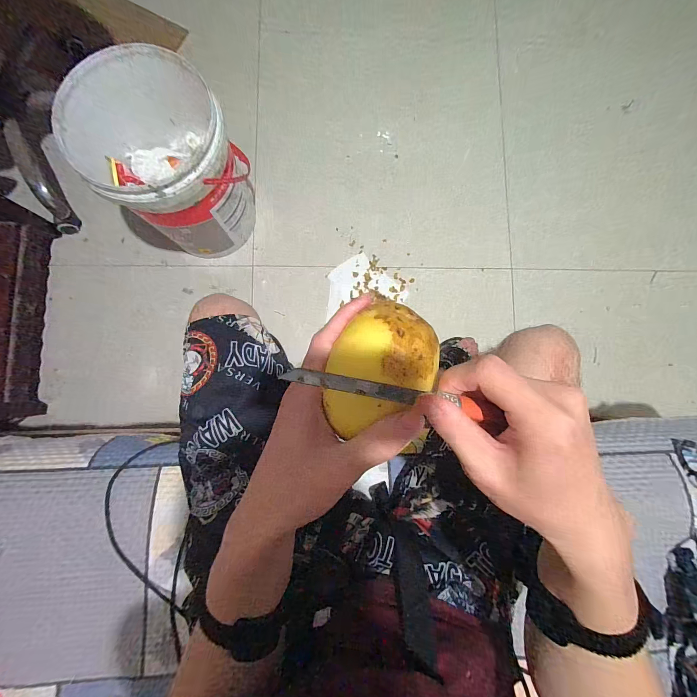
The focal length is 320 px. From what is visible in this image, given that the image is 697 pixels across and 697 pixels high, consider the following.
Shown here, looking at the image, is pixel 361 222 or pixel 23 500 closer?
pixel 23 500

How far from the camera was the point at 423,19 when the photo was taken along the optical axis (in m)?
1.005

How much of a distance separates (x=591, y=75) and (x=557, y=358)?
4.315 ft

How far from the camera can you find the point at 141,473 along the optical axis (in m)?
0.512

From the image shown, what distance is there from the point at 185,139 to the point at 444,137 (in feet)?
2.639

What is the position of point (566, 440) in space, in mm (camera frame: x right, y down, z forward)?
(109, 46, 159)

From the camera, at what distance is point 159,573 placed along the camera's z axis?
485 mm

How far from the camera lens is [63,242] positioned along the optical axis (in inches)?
36.85

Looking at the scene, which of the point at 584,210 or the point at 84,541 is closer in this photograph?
the point at 84,541

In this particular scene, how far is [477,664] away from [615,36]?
1713mm

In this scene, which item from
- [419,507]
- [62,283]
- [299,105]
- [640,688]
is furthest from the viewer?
[299,105]

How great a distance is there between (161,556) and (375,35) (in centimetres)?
145.0

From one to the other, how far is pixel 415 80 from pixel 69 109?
0.970m

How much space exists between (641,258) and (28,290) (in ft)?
6.048

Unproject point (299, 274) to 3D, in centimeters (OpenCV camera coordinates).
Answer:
(-15.2, -22.9, 98.0)

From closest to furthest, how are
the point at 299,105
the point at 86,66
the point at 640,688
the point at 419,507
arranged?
the point at 640,688 → the point at 419,507 → the point at 86,66 → the point at 299,105

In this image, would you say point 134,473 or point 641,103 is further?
point 641,103

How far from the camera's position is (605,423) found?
1.933 ft

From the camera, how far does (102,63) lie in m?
0.638

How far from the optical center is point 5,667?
1.534 ft

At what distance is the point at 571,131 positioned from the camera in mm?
1161

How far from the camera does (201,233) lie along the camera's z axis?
800 mm

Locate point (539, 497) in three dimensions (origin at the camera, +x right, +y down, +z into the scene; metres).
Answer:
(0.105, 0.082, 0.175)
